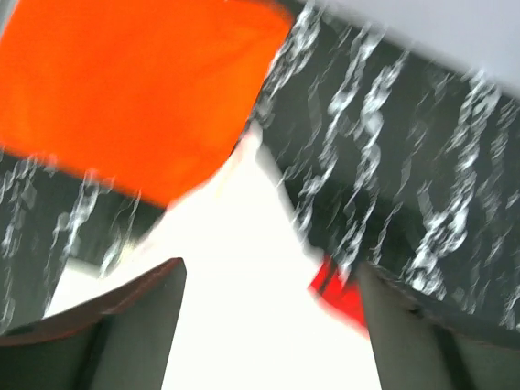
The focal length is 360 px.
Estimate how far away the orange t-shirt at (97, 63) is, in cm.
32.2
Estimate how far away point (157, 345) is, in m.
0.118
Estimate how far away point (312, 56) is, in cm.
40.0
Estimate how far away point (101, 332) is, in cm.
8.0
